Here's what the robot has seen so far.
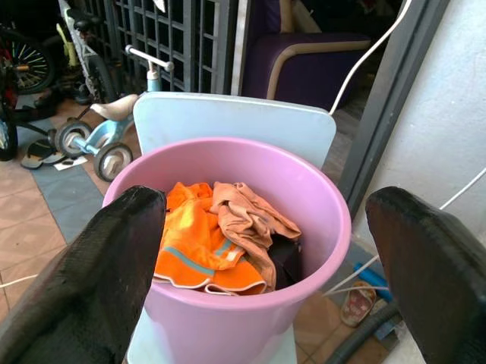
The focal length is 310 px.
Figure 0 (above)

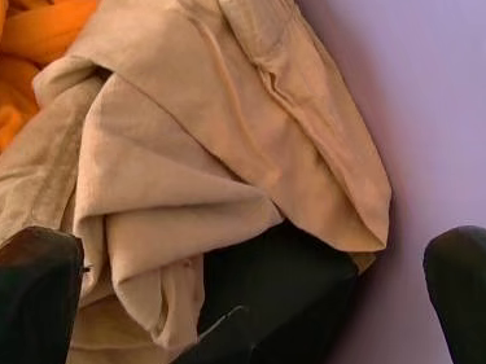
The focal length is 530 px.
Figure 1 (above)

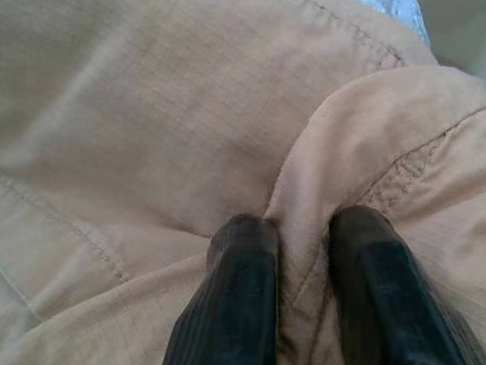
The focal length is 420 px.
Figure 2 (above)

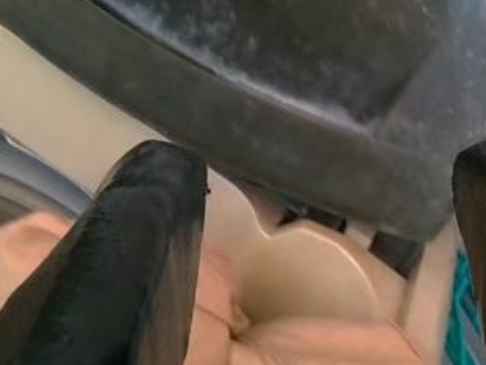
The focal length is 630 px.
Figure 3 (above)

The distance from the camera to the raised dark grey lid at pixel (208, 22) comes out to 36.7 cm.
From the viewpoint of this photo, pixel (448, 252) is 38.7 cm away.
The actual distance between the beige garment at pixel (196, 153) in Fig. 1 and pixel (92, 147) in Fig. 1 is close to 4.1 cm.
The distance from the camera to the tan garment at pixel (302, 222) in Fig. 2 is 8.7 cm.
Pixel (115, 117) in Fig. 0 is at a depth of 130.7 cm.
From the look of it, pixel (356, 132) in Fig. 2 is 9.6 cm from the camera.
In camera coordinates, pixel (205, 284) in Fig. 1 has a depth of 19.5 cm.
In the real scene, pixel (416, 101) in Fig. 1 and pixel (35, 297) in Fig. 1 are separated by 16.6 cm, point to point.
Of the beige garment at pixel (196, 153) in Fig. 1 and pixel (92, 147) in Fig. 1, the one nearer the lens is pixel (92, 147) in Fig. 1.
